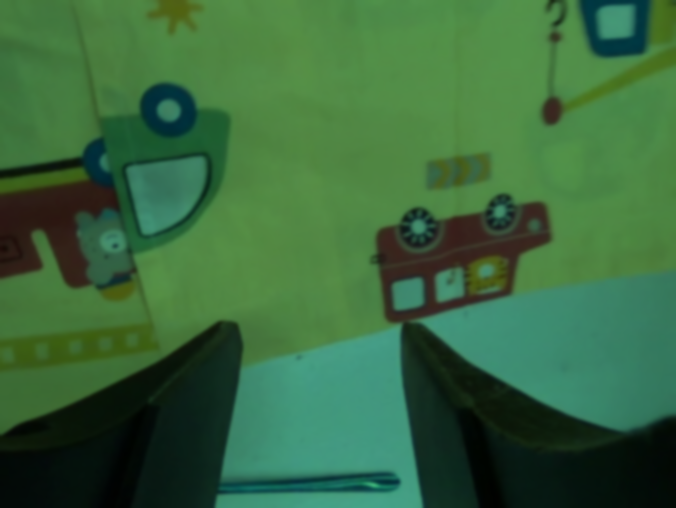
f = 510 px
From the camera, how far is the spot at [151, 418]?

3.2 inches.

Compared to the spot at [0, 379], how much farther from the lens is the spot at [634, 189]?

4.1 inches.

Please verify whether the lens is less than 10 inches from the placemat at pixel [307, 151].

Yes.

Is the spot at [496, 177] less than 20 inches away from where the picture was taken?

Yes.

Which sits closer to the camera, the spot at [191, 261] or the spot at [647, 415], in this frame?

The spot at [191, 261].

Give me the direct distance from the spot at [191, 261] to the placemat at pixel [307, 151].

2.5 inches.

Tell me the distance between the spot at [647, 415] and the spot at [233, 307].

12.7 inches.

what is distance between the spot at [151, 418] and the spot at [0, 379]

5.8 inches.

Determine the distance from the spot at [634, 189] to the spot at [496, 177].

4.0 inches.

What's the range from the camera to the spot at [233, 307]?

8.5 inches.

